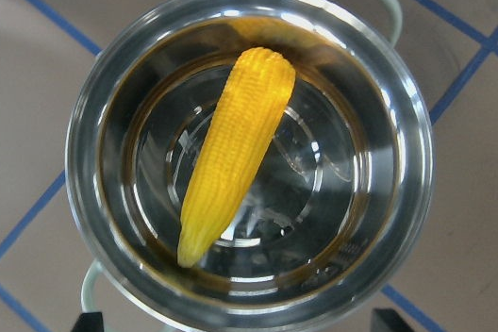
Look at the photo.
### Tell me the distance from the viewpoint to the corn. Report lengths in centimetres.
32.1

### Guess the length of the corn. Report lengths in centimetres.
17.8

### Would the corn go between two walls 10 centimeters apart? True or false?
true

